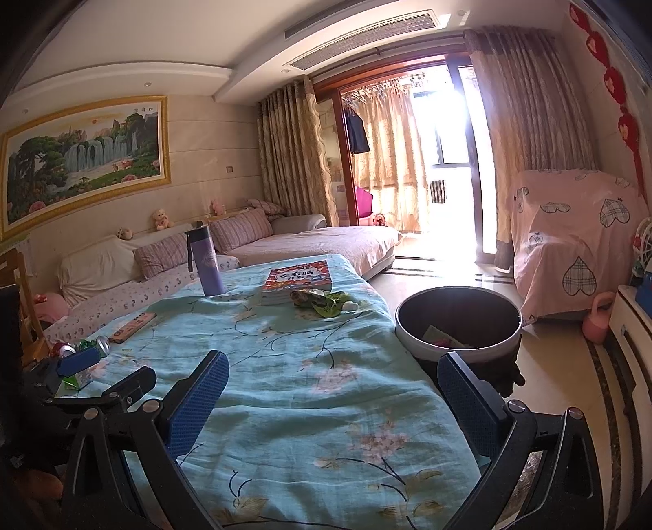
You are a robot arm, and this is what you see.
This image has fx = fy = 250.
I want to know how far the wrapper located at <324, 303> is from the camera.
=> 1.6 feet
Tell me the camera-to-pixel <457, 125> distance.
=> 8.7 feet
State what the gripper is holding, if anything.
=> Nothing
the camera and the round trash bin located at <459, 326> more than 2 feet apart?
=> No
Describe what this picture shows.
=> A robot gripper with blue pads is open in a living room, in front of a table with a floral blue cloth, with a sofa, a trash bin and a bright curtained doorway around it.
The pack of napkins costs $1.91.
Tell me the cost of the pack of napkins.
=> $1.91
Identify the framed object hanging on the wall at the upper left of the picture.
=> It is a landscape picture with a waterfall and trees in a gold frame.
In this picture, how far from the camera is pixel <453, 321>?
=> 1.4 feet
